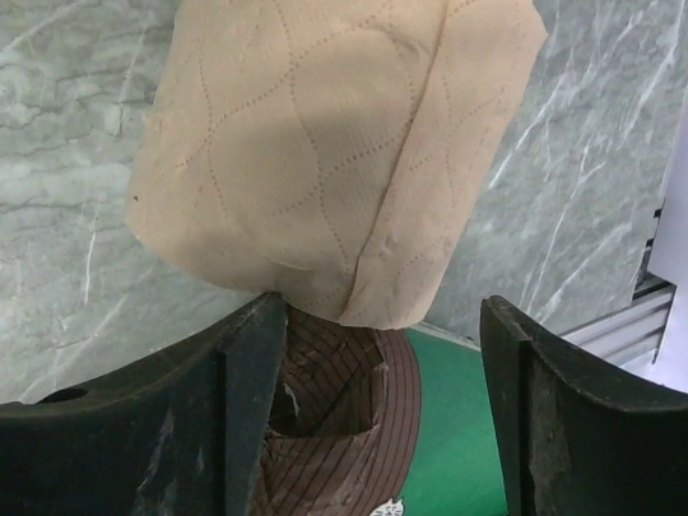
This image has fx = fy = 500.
<question>Tell me the along-axis distance from the gripper's tips to the tan paper towel roll at (339, 93). (in cm) A rough figure will do. Reply in plain English.</question>
<answer>Approximately 2 cm.</answer>
<question>Relative to my gripper, is the tan paper towel roll at (339, 93) on the left or the right? Reply in plain English.</question>
<answer>For the tan paper towel roll at (339, 93), it's left.</answer>
